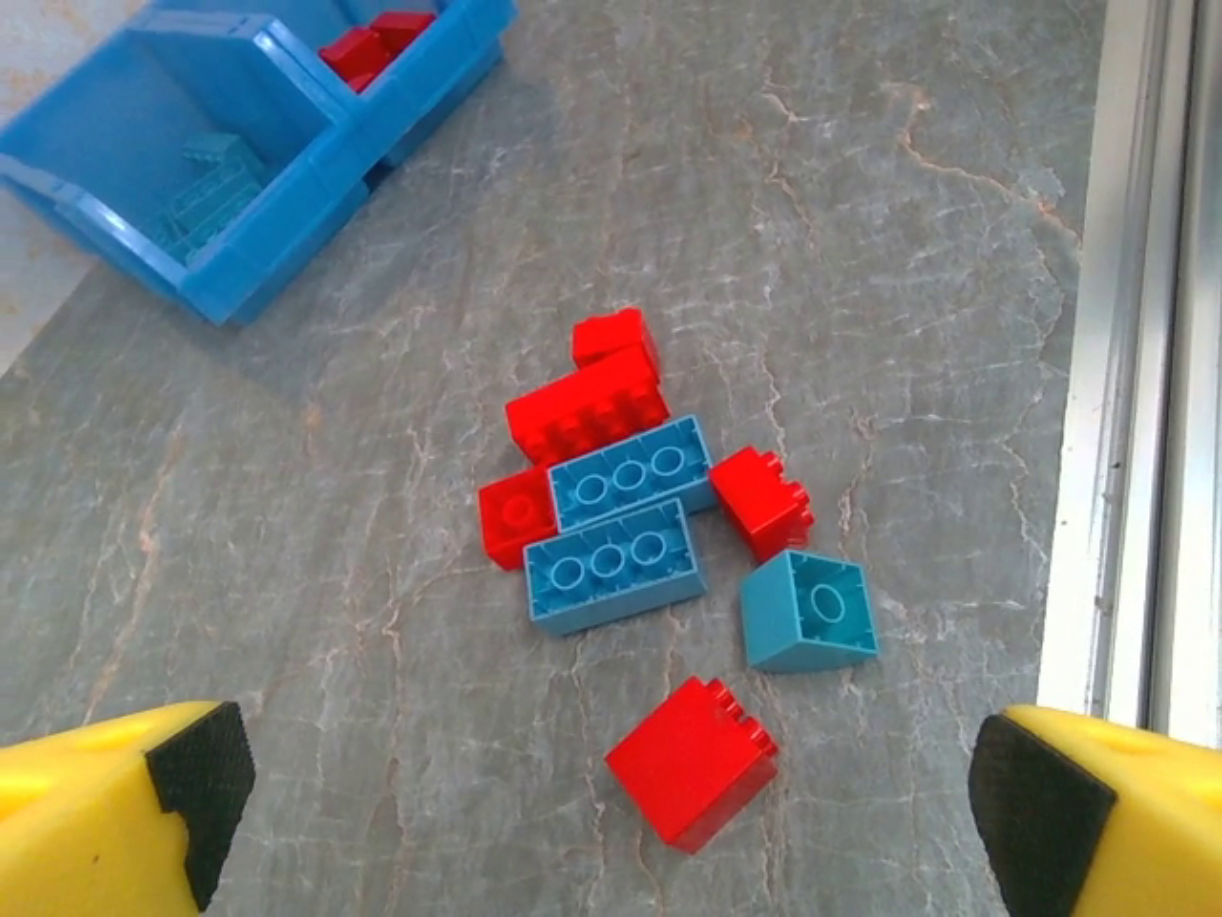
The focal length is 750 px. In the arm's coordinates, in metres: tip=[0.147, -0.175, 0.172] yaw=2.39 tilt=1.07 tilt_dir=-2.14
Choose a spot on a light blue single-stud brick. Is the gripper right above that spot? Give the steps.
Light blue single-stud brick: pixel (810, 610)
Going straight down, the gripper lands at: (790, 865)
Gap right in the image ≈ 0.019 m
Gap up in the image ≈ 0.071 m
Image right, in the arm's axes = (cos(yaw), sin(yaw)) = (cos(2.39), sin(2.39)) = (-0.731, 0.683)
Image up, in the arm's axes = (-sin(yaw), cos(yaw)) = (-0.683, -0.731)
Move = gap right · image right + gap up · image up = 0.019 · (-0.731, 0.683) + 0.071 · (-0.683, -0.731) = (-0.062, -0.039) m
New position = tip + move = (0.147, -0.175) + (-0.062, -0.039) = (0.085, -0.214) m
Length of the move = √((-0.062)² + (-0.039)²) = 0.073 m
Lined up (within 0.02 m)? 0.073 ≥ 0.02, so no
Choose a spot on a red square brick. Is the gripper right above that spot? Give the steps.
Red square brick: pixel (692, 761)
Going straight down, the gripper lands at: (790, 865)
Gap right in the image ≈ -0.022 m
Gap up in the image ≈ 0.026 m
Image right, in the arm's axes = (cos(yaw), sin(yaw)) = (cos(2.39), sin(2.39)) = (-0.731, 0.683)
Image up, in the arm's axes = (-sin(yaw), cos(yaw)) = (-0.683, -0.731)
Move = gap right · image right + gap up · image up = -0.022 · (-0.731, 0.683) + 0.026 · (-0.683, -0.731) = (-0.002, -0.034) m
New position = tip + move = (0.147, -0.175) + (-0.002, -0.034) = (0.145, -0.209) m
Length of the move = √((-0.002)² + (-0.034)²) = 0.034 m
Lined up (within 0.02 m)? 0.034 ≥ 0.02, so no
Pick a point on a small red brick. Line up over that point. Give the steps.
Small red brick: pixel (760, 501)
Going straight down, the gripper lands at: (790, 865)
Gap right in the image ≈ 0.008 m, ignoring height (the point only appears left of the landing spot because of the viewpoint)
Gap up in the image ≈ 0.109 m
Image right, in the arm's axes = (cos(yaw), sin(yaw)) = (cos(2.39), sin(2.39)) = (-0.731, 0.683)
Image up, in the arm's axes = (-sin(yaw), cos(yaw)) = (-0.683, -0.731)
Move = gap right · image right + gap up · image up = 0.008 · (-0.731, 0.683) + 0.109 · (-0.683, -0.731) = (-0.080, -0.074) m
New position = tip + move = (0.147, -0.175) + (-0.080, -0.074) = (0.067, -0.249) m
Length of the move = √((-0.080)² + (-0.074)²) = 0.109 m
Lined up to begin with (within 0.02 m)? 0.109 ≥ 0.02, so no
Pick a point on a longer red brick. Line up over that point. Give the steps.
Longer red brick: pixel (585, 411)
Going straight down, the gripper lands at: (790, 865)
Gap right in the image ≈ -0.058 m
Gap up in the image ≈ 0.166 m
Image right, in the arm's axes = (cos(yaw), sin(yaw)) = (cos(2.39), sin(2.39)) = (-0.731, 0.683)
Image up, in the arm's axes = (-sin(yaw), cos(yaw)) = (-0.683, -0.731)
Move = gap right · image right + gap up · image up = -0.058 · (-0.731, 0.683) + 0.166 · (-0.683, -0.731) = (-0.071, -0.161) m
New position = tip + move = (0.147, -0.175) + (-0.071, -0.161) = (0.076, -0.336) m
Length of the move = √((-0.071)² + (-0.161)²) = 0.176 m
Lined up to begin with (within 0.02 m)? 0.176 ≥ 0.02, so no
